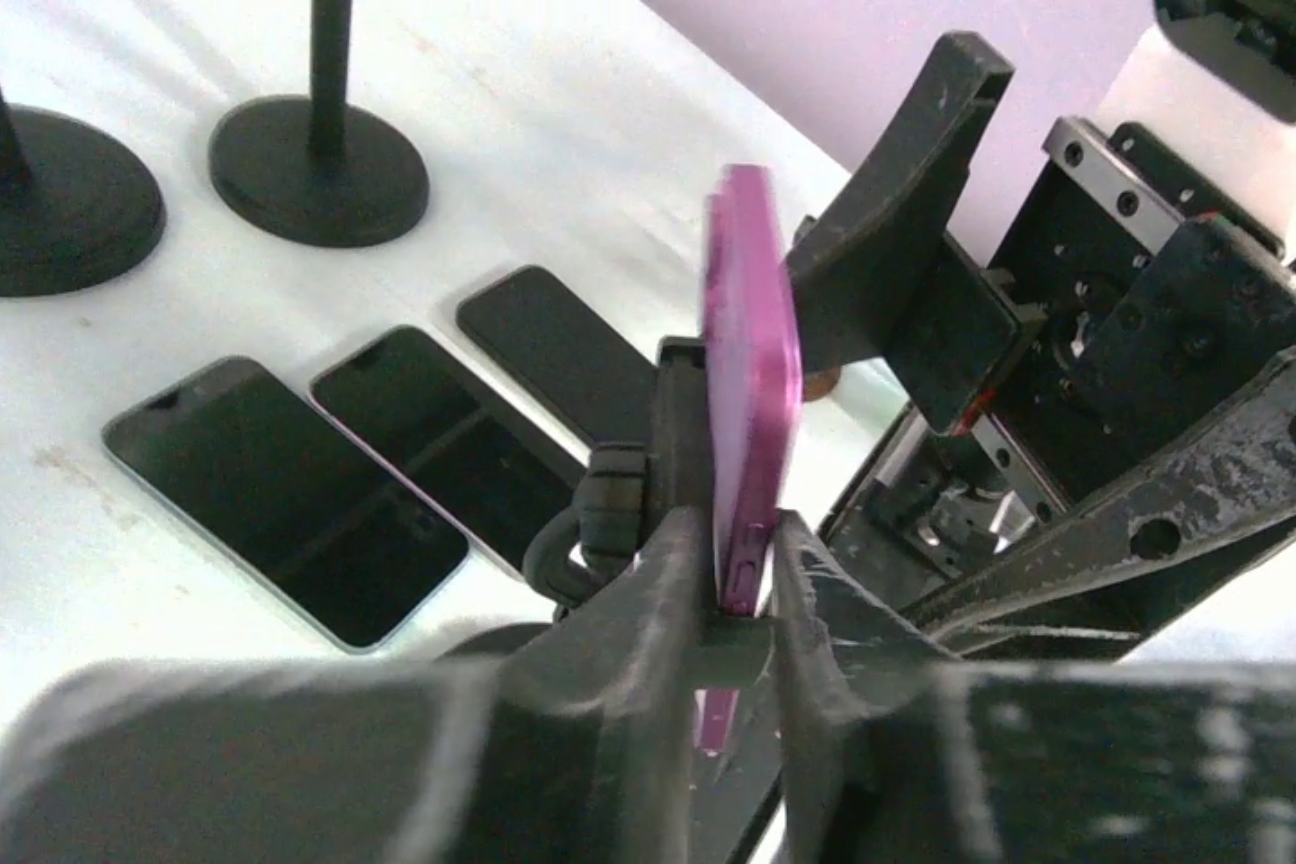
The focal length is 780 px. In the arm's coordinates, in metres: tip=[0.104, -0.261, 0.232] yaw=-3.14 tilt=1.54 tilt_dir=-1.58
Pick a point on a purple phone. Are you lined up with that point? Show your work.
Purple phone: pixel (747, 288)
Where the gripper would land if lowered straight down: (506, 786)
Error right in the image ≈ -0.018 m (measured parallel to the ground, though from here the point appears right of the landing spot)
Error up in the image ≈ 0.012 m
Image right, in the arm's axes = (cos(yaw), sin(yaw)) = (cos(-3.14), sin(-3.14)) = (-1.000, -0.002)
Image up, in the arm's axes = (-sin(yaw), cos(yaw)) = (0.002, -1.000)
Move = error right · image right + error up · image up = -0.018 · (-1.000, -0.002) + 0.012 · (0.002, -1.000) = (0.018, -0.012) m
Target = tip + move = (0.104, -0.261) + (0.018, -0.012) = (0.122, -0.273) m
Distance to move = √(0.018² + (-0.012)²) = 0.022 m
Lined up (within 0.02 m)? 0.022 ≥ 0.02, so no
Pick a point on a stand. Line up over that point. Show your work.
Stand: pixel (317, 171)
Where the gripper would land if lowered straight down: (506, 786)
Error right in the image ≈ -0.165 m
Error up in the image ≈ 0.302 m
Image right, in the arm's axes = (cos(yaw), sin(yaw)) = (cos(-3.14), sin(-3.14)) = (-1.000, -0.002)
Image up, in the arm's axes = (-sin(yaw), cos(yaw)) = (0.002, -1.000)
Move = error right · image right + error up · image up = -0.165 · (-1.000, -0.002) + 0.302 · (0.002, -1.000) = (0.166, -0.302) m
Target = tip + move = (0.104, -0.261) + (0.166, -0.302) = (0.270, -0.563) m
Distance to move = √(0.166² + (-0.302)²) = 0.345 m
Lined up already (within 0.02 m)? 0.345 ≥ 0.02, so no
